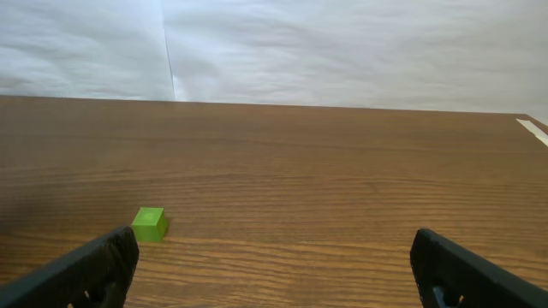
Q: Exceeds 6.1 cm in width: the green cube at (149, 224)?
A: No.
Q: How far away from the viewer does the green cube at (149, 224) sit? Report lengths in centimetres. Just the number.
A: 30
